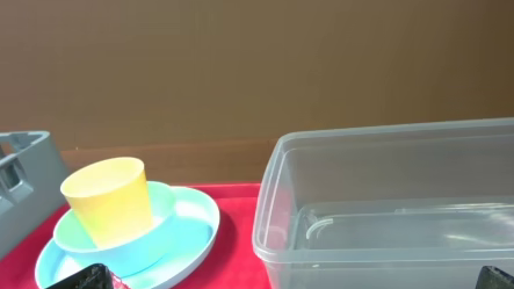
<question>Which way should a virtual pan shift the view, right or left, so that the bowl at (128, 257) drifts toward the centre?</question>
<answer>Left</answer>
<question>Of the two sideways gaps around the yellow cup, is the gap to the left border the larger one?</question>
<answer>No</answer>
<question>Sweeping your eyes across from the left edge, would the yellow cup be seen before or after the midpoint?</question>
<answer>Before</answer>
